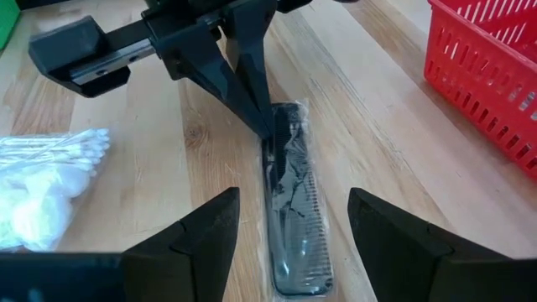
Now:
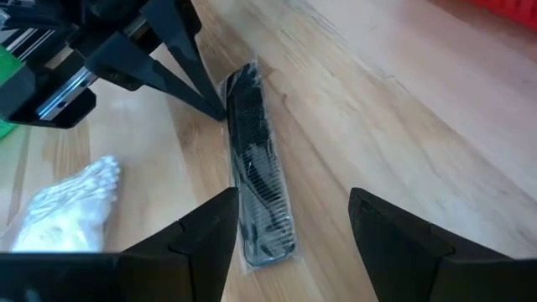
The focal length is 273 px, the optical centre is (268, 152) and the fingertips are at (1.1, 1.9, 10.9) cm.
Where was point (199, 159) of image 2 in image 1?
[204, 163]
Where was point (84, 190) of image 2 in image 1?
[66, 155]
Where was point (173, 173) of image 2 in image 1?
[171, 167]
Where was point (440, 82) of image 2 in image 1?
[436, 170]
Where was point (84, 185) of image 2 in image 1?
[65, 149]
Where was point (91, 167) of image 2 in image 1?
[79, 133]
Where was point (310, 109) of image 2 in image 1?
[325, 155]
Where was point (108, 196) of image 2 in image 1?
[90, 170]
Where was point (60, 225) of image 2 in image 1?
[28, 185]
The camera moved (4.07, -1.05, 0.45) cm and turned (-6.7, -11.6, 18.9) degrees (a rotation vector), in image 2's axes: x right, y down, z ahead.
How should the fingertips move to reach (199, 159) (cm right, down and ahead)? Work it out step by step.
Match in image 1: (204, 163)
Lens distortion: small
Without the rotation = (204, 163) rotated by (6.7, 11.6, -18.9) degrees = (261, 142)
Shift in x = 261 - 199 = 62 px
Pixels from centre = 261 - 268 = -7 px
Depth = (focal length · move right - pixels from centre · move ahead) / shift = (273 · 4.07 - (-7) · 0.45) / 62 = (1111.11 - (-3.15)) / 62 = 1114.26 / 62 = 18.0 cm
Right of the camera = (x - centre x) · depth / focal length = (199 - 268) · 18.0 / 273 = -4.5 cm
Down from the camera = (y - centre y) · depth / focal length = (159 - 152) · 18.0 / 273 = 0.5 cm
From the fingertips = (right, down, depth) - fingertips = (-4.5, 0.5, 18.0) - (1.1, 1.9, 10.9) = (-5.6, -1.4, 7.1) cm
Between the fingers? no
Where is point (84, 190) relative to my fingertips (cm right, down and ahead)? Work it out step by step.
Match in image 1: (66, 155)
Lens distortion: small
Without the rotation = (66, 155) rotated by (6.7, 11.6, -18.9) degrees = (147, 174)
Shift in x = 147 - 84 = 63 px
Pixels from centre = 147 - 268 = -121 px
Depth = (focal length · move right - pixels from centre · move ahead) / shift = (273 · 4.07 - (-121) · 0.45) / 63 = (1111.11 - (-54.45)) / 63 = 1165.56 / 63 = 18.5 cm
Right of the camera = (x - centre x) · depth / focal length = (84 - 268) · 18.5 / 273 = -12.5 cm
Down from the camera = (y - centre y) · depth / focal length = (190 - 152) · 18.5 / 273 = 2.6 cm
From the fingertips = (right, down, depth) - fingertips = (-12.5, 2.6, 18.5) - (1.1, 1.9, 10.9) = (-13.6, 0.7, 7.6) cm
Between the fingers? no
